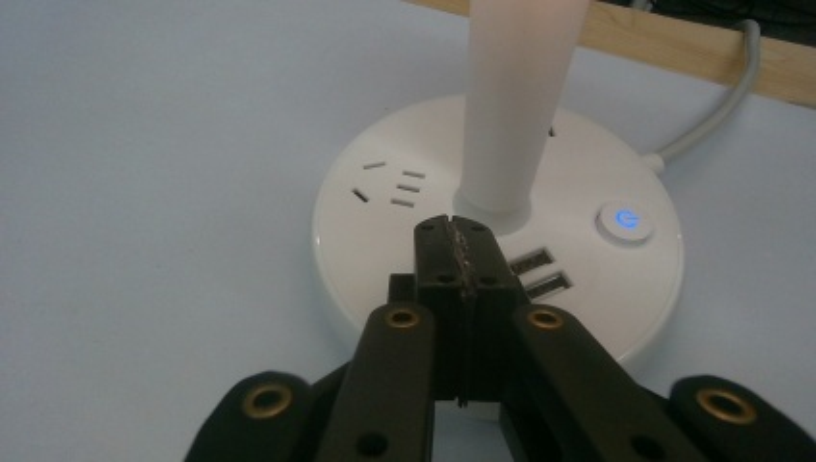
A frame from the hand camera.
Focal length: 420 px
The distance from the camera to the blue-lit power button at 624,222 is 0.12 meters.
